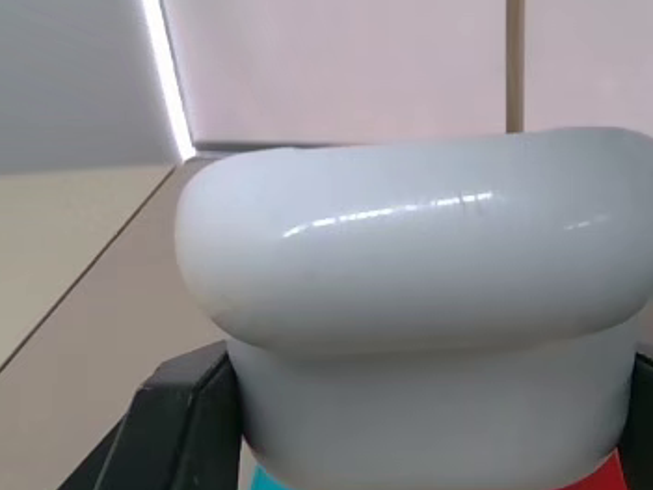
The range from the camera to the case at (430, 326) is 3 in.
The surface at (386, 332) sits 3 in from the camera.
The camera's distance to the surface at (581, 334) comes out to 3 in.
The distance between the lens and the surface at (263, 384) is 3 in.
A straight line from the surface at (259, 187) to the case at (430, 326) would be 1 in long.
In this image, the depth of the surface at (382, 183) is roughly 3 in.
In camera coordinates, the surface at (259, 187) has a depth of 3 in.
